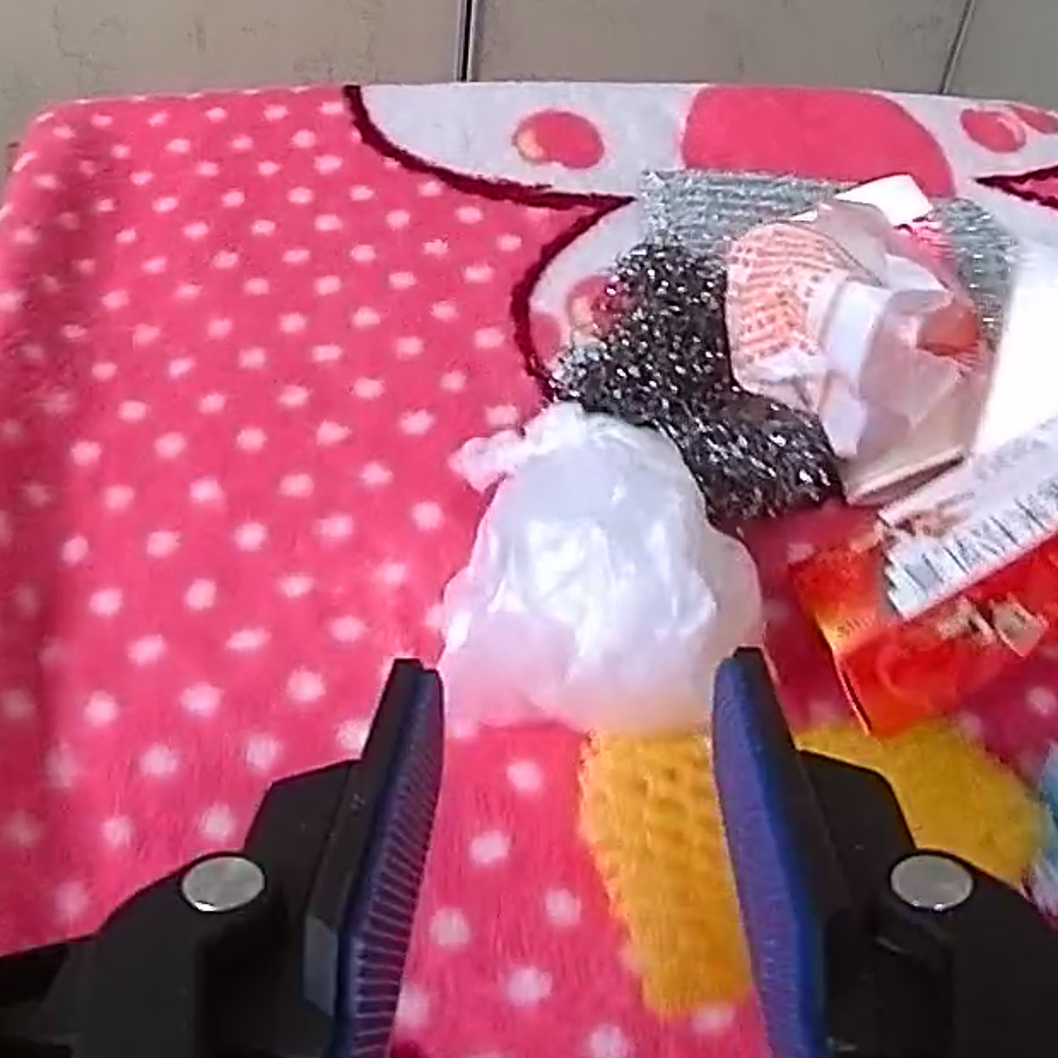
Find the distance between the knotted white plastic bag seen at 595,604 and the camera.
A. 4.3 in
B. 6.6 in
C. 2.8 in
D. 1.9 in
B
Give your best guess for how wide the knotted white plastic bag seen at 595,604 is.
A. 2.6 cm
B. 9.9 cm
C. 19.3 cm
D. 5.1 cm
D
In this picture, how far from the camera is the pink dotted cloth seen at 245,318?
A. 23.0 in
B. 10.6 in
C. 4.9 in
B
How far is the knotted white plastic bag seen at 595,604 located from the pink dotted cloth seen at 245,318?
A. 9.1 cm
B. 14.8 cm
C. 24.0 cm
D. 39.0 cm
B
